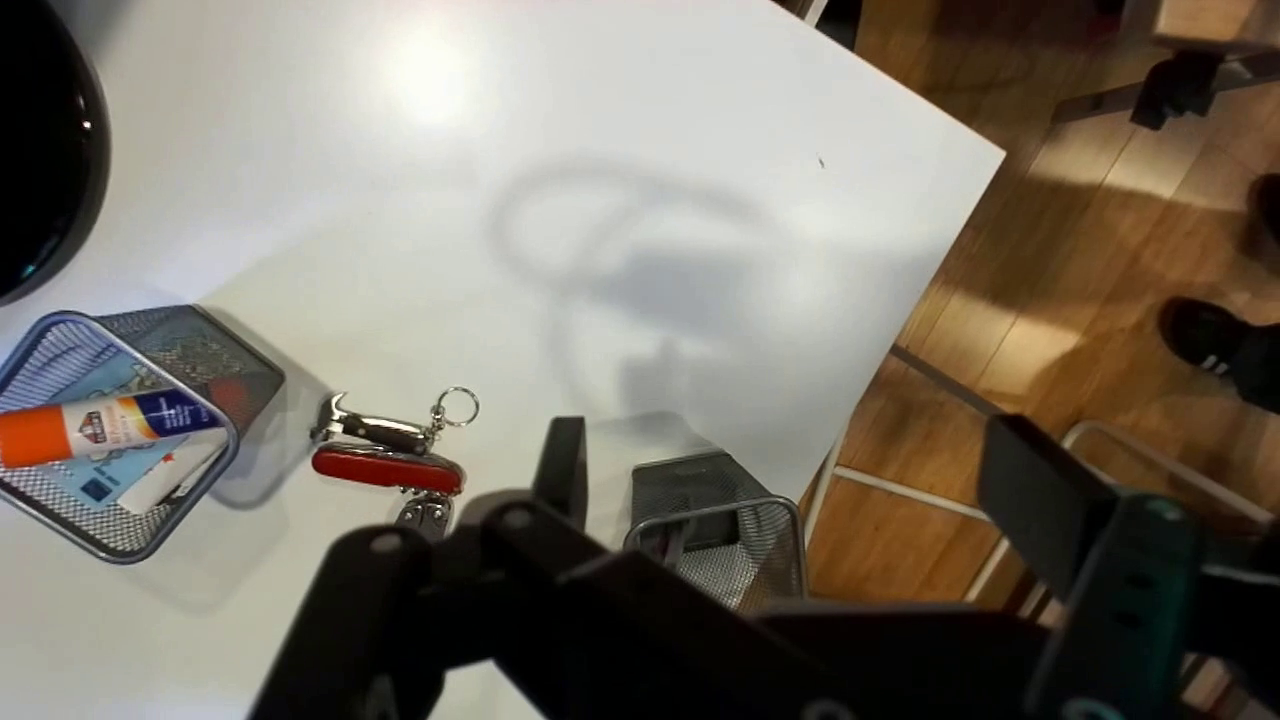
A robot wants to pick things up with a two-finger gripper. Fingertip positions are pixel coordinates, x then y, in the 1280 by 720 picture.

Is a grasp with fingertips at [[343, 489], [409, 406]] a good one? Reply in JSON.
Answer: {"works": true}

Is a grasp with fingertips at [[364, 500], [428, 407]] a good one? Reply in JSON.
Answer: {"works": true}

